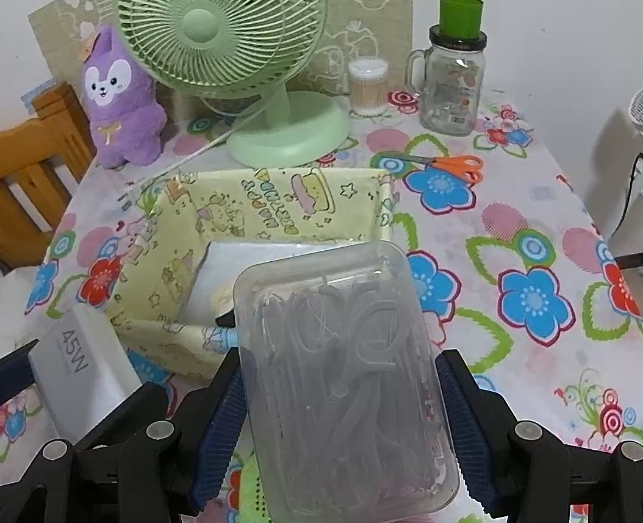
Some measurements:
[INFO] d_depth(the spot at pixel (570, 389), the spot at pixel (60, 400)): 13.2 cm
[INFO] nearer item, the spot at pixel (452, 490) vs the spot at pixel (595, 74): the spot at pixel (452, 490)
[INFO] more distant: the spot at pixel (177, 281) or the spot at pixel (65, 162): the spot at pixel (65, 162)
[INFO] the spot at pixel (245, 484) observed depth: 24.3 cm
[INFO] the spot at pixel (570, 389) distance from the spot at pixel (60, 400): 35.1 cm
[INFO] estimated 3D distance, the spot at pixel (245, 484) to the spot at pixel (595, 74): 81.9 cm
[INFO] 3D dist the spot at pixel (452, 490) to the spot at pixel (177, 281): 28.8 cm
